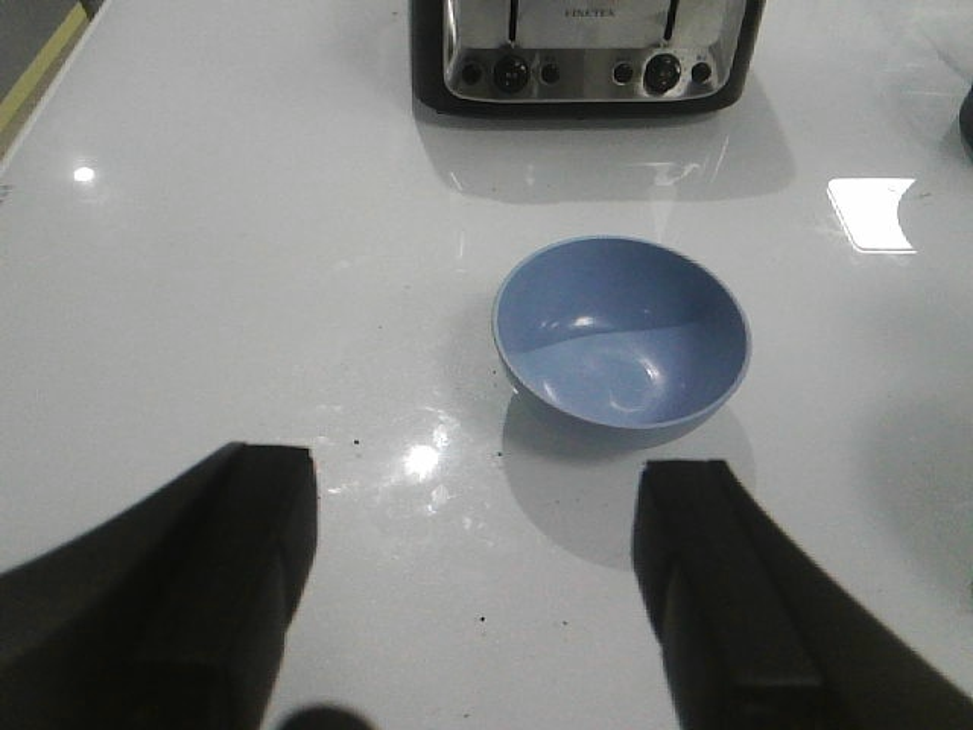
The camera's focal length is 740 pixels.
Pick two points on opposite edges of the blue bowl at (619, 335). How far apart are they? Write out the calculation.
True span ≈ 13.4 cm
Edge pixels: (495, 310), (747, 359)
Apparent span = sqrt((747 - 495)^2 + (359 - 310)^2) = 257 px
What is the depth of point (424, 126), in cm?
60.0
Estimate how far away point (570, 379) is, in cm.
43.2
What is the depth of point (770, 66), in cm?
66.5
